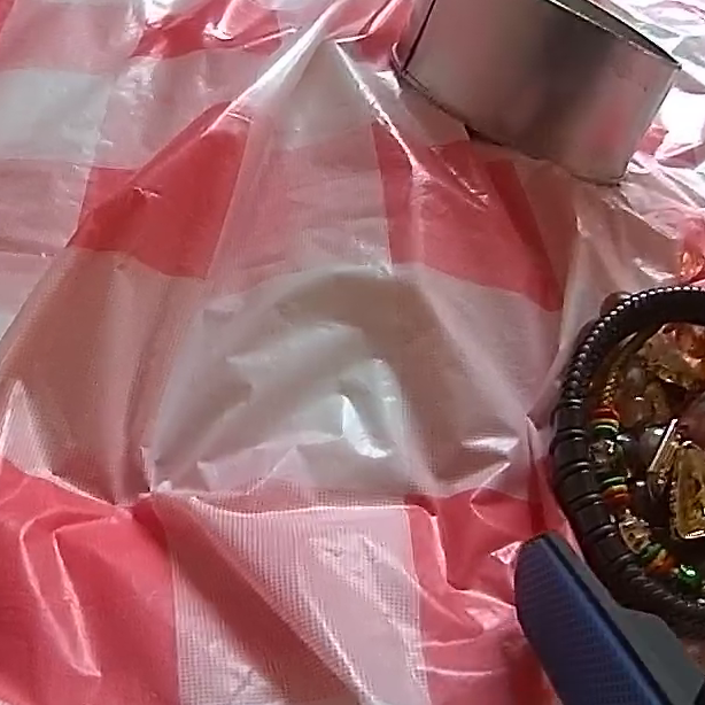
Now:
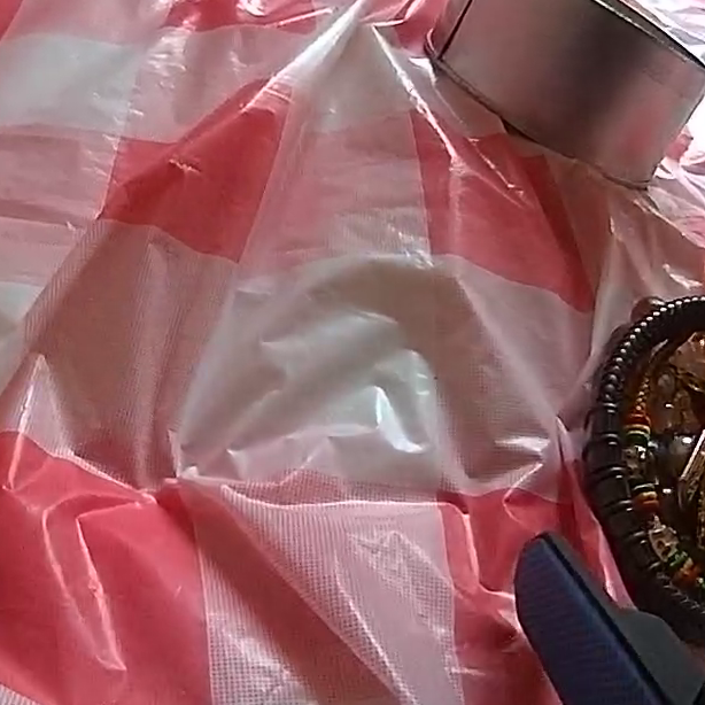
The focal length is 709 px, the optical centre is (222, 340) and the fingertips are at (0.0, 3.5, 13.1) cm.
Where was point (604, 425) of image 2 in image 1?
[568, 421]
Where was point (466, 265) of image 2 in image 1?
[429, 272]
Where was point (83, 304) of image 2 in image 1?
[55, 329]
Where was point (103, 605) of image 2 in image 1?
[78, 614]
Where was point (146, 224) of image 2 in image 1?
[113, 250]
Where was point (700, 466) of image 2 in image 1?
[670, 457]
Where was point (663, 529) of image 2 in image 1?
[634, 522]
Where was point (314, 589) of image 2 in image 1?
[278, 594]
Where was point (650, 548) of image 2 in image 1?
[620, 540]
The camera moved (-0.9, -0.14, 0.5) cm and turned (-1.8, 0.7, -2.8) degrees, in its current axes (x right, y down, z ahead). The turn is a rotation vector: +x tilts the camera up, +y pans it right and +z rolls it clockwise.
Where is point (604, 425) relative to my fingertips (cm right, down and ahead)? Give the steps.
In image 1: (568, 421)
Lens distortion: too large to triangulate
Estimated depth ~ 12.8 cm
Right of the camera ~ 7.7 cm
Down from the camera ~ 1.7 cm
Offset = (right, down, depth) - fingertips = (7.7, 1.7, 12.8) - (0.0, 3.5, 13.1) = (7.7, -1.8, -0.3) cm
Would the fingertips close on that exact spot? no
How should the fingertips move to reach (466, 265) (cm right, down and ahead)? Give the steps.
In image 1: (429, 272)
Lens distortion: too large to triangulate
Estimated depth ~ 15.8 cm
Right of the camera ~ 5.7 cm
Down from the camera ~ -1.7 cm
Offset = (right, down, depth) - fingertips = (5.7, -1.7, 15.8) - (0.0, 3.5, 13.1) = (5.7, -5.2, 2.7) cm
Would the fingertips close on that exact spot? no
